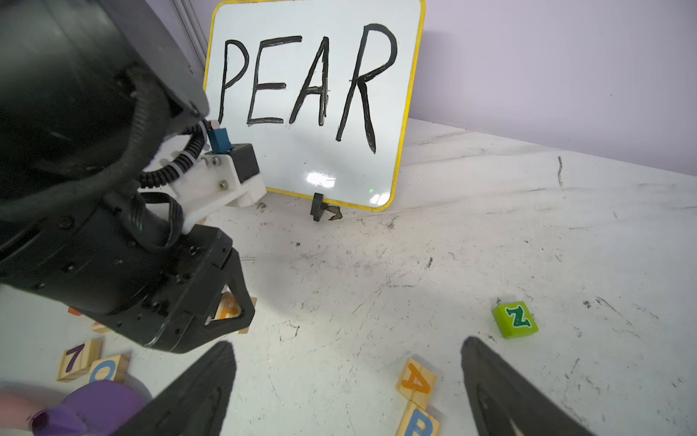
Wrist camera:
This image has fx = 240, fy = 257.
The block seen at [78, 358] is at a depth of 26.9 cm.
Along where the gripper points, the separation between its tips and the whiteboard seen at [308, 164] is 29.6 cm.
Lining up the fingers on the block seen at [78, 358] means moving them 29.4 cm left and 16.6 cm down.
